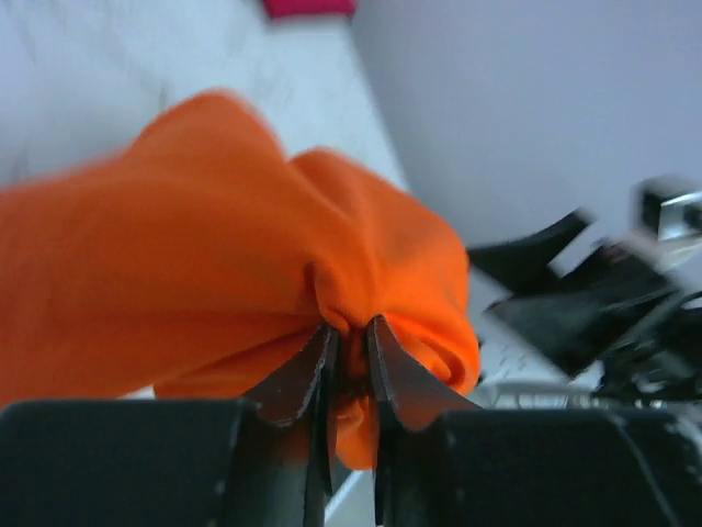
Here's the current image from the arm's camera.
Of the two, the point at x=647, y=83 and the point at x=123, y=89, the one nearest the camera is the point at x=123, y=89.
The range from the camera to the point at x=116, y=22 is 49 cm.
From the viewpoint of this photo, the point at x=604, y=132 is 67 cm away.
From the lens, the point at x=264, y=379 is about 9 cm away.
